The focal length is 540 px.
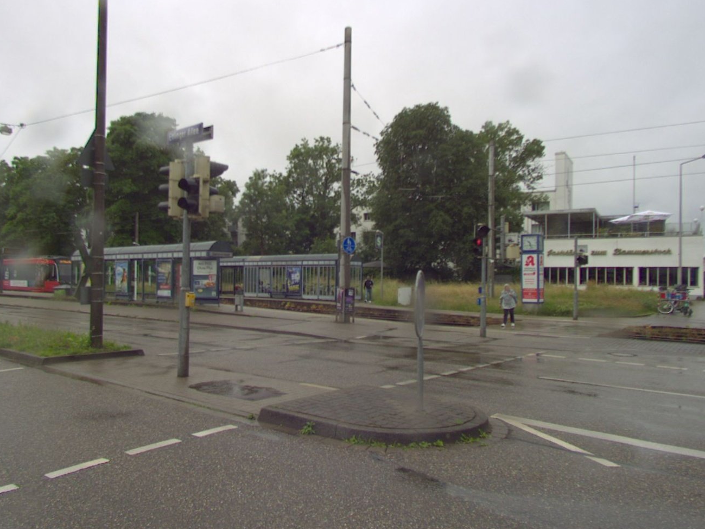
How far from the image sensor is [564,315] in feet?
86.9

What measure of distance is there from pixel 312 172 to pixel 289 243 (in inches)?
384

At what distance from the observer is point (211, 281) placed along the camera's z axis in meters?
25.0

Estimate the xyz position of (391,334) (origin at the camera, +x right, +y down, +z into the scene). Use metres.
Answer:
(1.19, 2.13, 17.34)

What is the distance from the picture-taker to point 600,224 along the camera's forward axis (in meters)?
59.2

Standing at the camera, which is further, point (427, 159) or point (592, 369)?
point (427, 159)

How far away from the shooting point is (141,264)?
1085 inches

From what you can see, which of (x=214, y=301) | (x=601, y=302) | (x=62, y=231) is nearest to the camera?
(x=214, y=301)

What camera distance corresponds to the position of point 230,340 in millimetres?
14254

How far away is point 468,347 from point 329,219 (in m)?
59.5

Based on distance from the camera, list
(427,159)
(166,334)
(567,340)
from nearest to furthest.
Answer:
(166,334) → (567,340) → (427,159)

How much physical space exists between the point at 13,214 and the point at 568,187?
243 ft

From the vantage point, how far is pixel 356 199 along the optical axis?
77.2m

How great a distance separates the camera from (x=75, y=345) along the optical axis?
943 centimetres

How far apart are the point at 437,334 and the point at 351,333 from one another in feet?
8.73

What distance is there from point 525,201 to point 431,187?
20702mm

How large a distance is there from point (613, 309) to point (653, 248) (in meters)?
24.5

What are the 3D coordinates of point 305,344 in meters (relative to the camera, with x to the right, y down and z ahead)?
(-1.24, 2.01, 14.05)

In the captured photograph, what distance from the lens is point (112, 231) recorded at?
53.6 metres

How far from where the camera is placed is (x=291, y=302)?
3261 cm

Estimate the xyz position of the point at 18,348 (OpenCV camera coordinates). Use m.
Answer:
(-6.03, 1.49, 9.11)

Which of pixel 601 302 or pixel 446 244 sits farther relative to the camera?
pixel 446 244

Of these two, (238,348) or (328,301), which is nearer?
(238,348)
